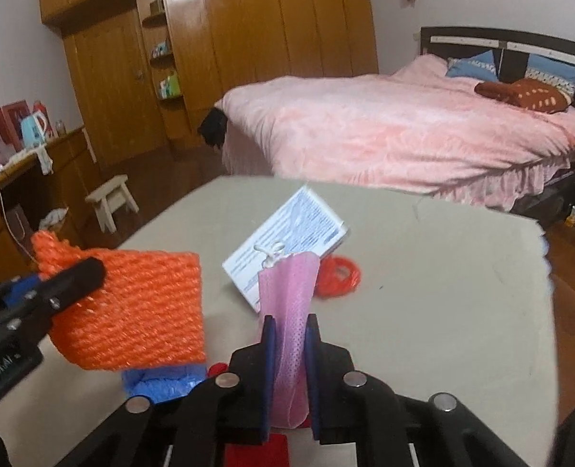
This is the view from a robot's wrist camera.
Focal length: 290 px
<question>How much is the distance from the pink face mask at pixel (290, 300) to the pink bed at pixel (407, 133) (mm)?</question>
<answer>666 mm</answer>
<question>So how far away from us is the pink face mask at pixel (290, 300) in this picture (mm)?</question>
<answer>115 mm</answer>
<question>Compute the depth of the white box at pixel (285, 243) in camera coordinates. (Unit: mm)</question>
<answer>243 mm</answer>
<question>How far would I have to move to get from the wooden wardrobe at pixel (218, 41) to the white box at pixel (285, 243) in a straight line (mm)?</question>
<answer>3048 mm</answer>
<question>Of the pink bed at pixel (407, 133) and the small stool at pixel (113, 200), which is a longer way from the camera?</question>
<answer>the small stool</answer>
